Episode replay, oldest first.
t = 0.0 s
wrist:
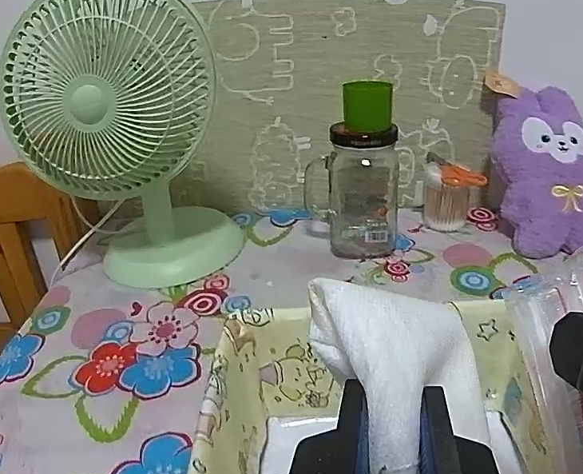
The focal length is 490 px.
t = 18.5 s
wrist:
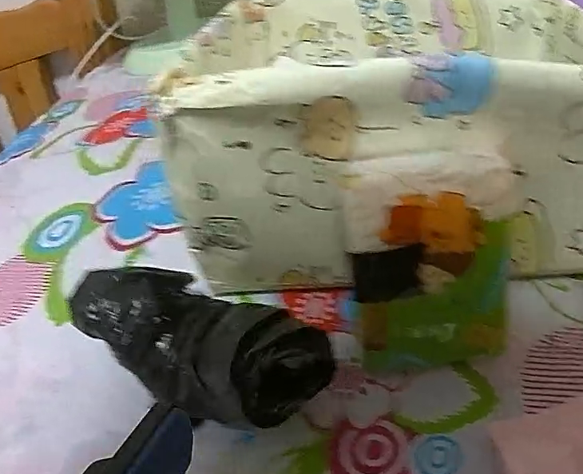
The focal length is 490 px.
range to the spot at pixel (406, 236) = 14.6 centimetres.
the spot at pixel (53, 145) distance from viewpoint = 40.0 centimetres.
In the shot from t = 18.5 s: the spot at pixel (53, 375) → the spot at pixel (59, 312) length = 4.0 centimetres.
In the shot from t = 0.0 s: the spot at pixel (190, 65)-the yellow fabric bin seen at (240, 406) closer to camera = The yellow fabric bin seen at (240, 406).
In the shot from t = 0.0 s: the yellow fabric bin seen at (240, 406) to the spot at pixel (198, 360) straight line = 15.2 centimetres.
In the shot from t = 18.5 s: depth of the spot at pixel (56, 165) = 36.3 centimetres.
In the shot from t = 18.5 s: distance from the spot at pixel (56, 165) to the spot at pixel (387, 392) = 31.9 centimetres.
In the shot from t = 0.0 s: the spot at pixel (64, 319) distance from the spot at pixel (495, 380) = 42.2 centimetres.
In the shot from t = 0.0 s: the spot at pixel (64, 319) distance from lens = 48.0 centimetres.
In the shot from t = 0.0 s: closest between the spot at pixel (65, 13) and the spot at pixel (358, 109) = The spot at pixel (65, 13).
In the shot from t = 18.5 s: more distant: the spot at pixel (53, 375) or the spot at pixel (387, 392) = The spot at pixel (53, 375).
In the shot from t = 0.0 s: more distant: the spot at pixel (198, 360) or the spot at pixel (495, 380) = The spot at pixel (198, 360).
